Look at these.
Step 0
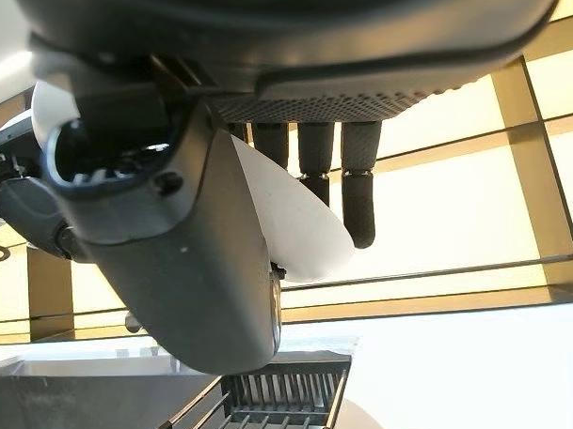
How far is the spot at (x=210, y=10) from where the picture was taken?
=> Roughly 0.041 m.
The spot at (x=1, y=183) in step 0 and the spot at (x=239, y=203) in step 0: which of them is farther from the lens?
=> The spot at (x=1, y=183) in step 0.
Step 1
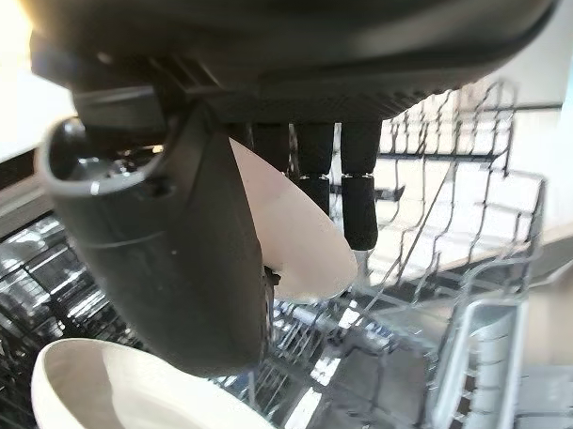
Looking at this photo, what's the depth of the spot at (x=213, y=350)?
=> Roughly 0.074 m.
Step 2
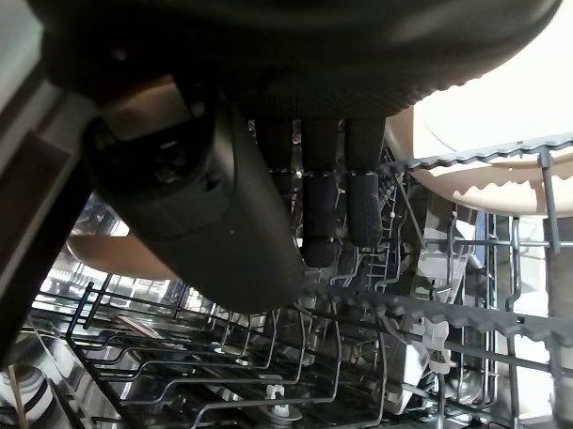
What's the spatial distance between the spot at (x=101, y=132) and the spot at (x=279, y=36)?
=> Roughly 0.037 m.
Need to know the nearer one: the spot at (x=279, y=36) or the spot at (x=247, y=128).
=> The spot at (x=279, y=36).
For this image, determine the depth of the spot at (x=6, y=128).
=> Roughly 0.071 m.
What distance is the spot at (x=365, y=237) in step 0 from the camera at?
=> Roughly 0.129 m.
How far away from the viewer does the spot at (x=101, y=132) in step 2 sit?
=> Roughly 0.054 m.
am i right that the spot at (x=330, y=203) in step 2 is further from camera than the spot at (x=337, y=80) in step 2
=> Yep.
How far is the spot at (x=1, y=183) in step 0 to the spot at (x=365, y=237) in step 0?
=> Roughly 0.257 m.
